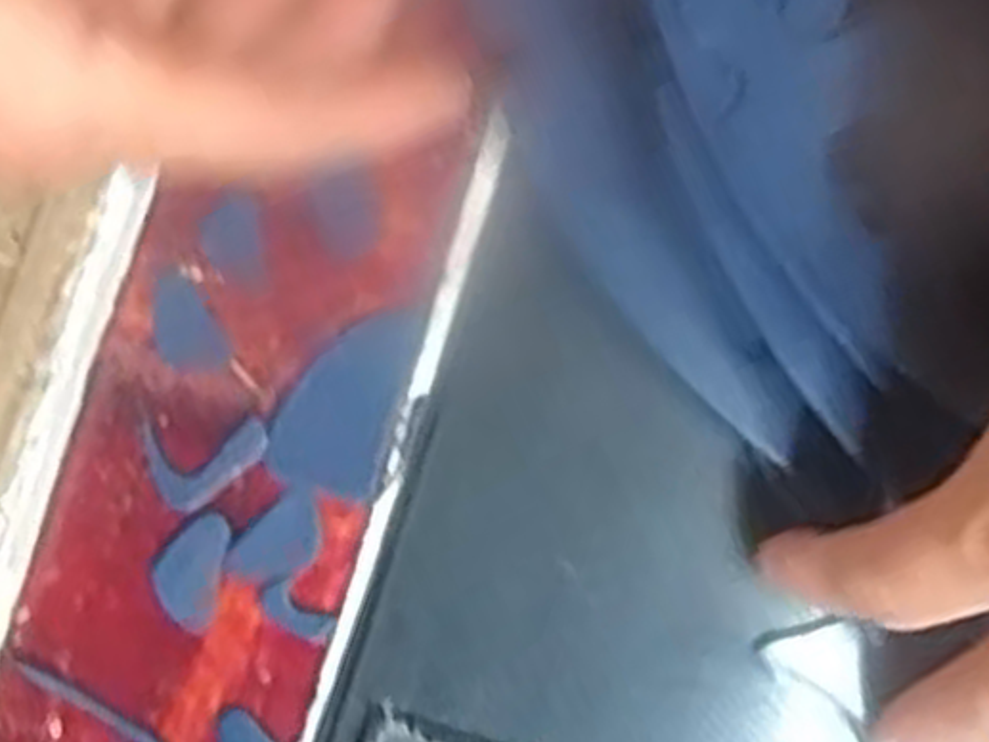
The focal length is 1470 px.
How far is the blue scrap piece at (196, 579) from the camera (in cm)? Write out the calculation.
Opposite edges: (213, 511), (185, 630)
True size: about 2.4 cm
Apparent size = sqrt((213 - 185)^2 + (630 - 511)^2) = 122 px
Depth = focal length * true size / apparent size = 1470 * 2.4 / 122 = 28.9 cm
